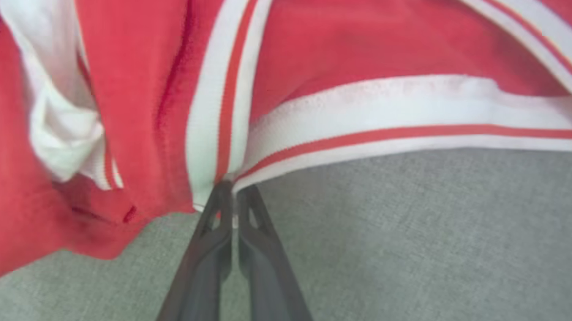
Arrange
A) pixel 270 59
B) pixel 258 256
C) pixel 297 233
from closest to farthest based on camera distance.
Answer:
pixel 258 256 < pixel 270 59 < pixel 297 233

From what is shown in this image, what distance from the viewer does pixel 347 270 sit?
0.12 meters

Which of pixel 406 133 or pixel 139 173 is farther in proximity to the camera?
pixel 406 133

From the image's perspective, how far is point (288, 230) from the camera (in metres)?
0.12

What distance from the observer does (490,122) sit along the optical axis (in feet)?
0.36

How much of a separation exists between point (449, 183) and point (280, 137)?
0.07 metres

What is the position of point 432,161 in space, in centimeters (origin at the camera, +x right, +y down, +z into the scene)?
(5.6, 0.0, 12.4)

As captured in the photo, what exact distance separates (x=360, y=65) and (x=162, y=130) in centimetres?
6.8

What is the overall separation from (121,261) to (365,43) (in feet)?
0.41

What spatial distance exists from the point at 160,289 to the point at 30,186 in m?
0.06

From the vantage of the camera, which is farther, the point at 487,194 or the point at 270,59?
the point at 487,194

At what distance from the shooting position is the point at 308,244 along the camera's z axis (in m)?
0.12

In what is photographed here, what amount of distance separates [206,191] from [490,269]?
113mm

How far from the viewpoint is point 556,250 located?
127mm

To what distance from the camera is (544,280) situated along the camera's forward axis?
4.93 inches

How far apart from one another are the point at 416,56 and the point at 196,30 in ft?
0.24

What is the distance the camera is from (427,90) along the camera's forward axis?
0.10 meters

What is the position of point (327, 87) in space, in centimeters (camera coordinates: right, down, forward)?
(1.4, -2.5, 10.5)

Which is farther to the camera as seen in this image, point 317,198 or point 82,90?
point 317,198

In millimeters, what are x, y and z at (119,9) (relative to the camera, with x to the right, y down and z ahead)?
(-46, -42, 78)

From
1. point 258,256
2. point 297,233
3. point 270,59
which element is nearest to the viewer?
point 258,256

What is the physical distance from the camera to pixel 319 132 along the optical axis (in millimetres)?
103

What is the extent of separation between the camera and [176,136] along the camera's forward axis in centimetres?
8.4
